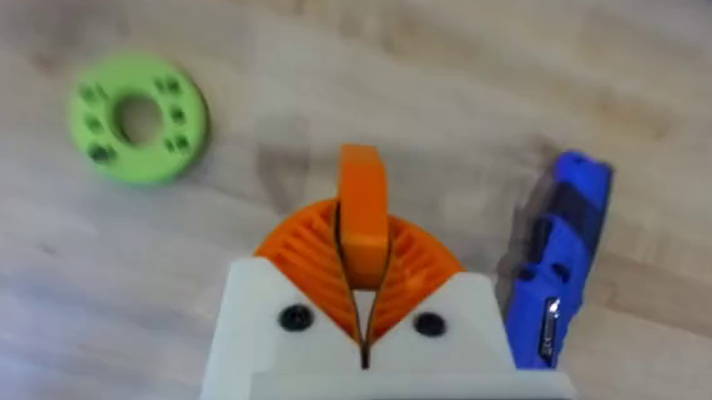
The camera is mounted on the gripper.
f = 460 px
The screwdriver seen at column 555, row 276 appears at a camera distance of 13 inches.
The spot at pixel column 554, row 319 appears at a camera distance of 13 inches.
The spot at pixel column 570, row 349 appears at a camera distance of 15 inches.
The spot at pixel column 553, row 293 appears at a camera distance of 13 inches.
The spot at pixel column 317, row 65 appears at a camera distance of 14 inches.
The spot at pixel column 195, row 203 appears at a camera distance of 14 inches.
